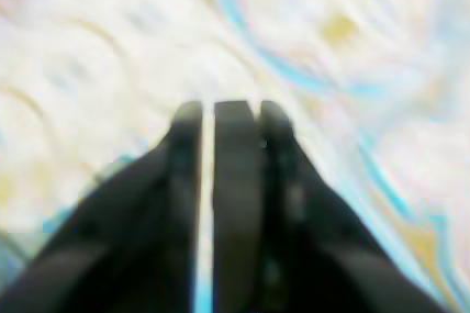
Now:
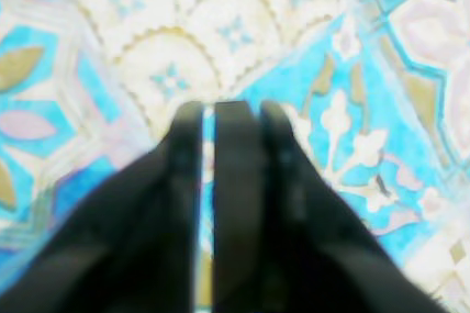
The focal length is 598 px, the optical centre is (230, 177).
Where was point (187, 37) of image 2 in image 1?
hidden
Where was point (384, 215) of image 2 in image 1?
out of view
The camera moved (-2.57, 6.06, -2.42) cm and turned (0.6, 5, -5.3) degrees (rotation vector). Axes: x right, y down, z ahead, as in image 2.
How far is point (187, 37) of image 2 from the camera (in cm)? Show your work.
In image 1: hidden, so can't triangulate
Depth: about 19.2 cm
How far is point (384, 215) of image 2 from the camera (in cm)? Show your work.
In image 1: out of view, so can't triangulate
Depth: about 22.1 cm
